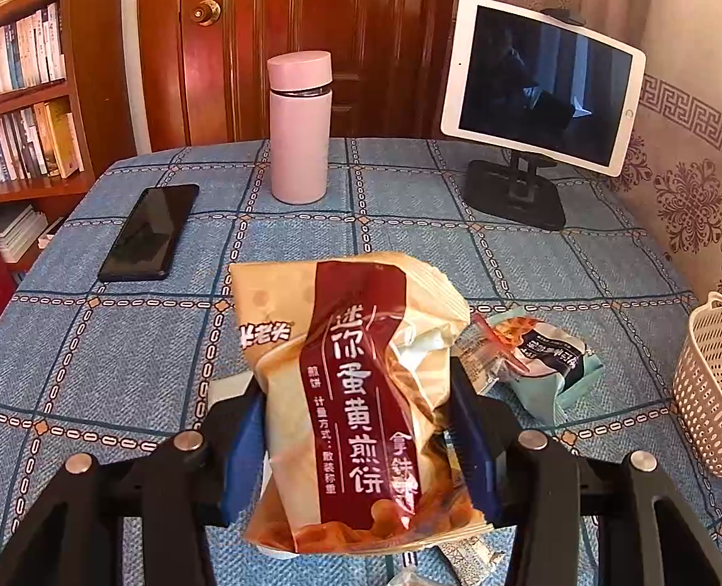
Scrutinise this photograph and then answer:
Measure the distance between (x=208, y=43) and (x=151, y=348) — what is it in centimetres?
88.8

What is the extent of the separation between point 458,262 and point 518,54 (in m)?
0.24

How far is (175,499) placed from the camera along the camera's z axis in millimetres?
60

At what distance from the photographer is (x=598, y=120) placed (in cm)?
35.9

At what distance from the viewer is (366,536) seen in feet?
0.28

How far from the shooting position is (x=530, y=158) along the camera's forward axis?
15.56 inches

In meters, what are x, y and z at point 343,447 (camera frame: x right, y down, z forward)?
(-0.004, 0.038, 0.090)

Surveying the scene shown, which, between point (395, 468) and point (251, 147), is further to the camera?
point (251, 147)

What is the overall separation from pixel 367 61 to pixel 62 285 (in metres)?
0.87

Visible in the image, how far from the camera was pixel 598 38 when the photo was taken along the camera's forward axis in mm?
305

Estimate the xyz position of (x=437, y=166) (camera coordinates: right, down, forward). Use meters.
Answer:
(0.110, -0.180, 0.523)

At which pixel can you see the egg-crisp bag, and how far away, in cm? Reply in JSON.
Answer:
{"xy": [354, 398], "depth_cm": 9.4}

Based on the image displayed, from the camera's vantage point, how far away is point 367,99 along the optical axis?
3.035 feet

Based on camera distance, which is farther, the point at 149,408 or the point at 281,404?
the point at 149,408

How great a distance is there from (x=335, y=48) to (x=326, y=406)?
3.208ft

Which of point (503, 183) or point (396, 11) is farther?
point (396, 11)

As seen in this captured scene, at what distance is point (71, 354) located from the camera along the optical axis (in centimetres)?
24.8

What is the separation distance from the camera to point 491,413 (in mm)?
90
